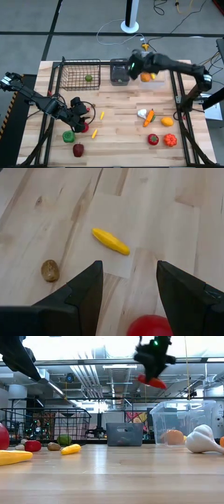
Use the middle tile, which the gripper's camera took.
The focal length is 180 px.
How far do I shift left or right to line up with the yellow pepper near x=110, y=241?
1.5cm to the left
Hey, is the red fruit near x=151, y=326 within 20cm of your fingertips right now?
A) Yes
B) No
A
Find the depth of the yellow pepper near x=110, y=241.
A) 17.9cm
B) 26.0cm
B
